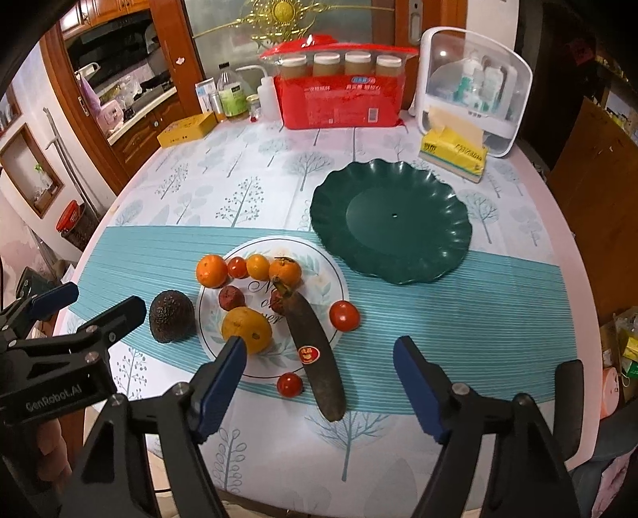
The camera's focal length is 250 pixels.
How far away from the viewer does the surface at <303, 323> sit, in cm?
24.6

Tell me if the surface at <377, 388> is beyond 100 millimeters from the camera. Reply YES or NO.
YES

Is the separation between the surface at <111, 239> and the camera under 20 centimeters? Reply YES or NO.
NO

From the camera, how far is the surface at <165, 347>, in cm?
27.4

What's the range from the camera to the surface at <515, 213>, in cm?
34.3

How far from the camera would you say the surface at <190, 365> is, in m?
0.261

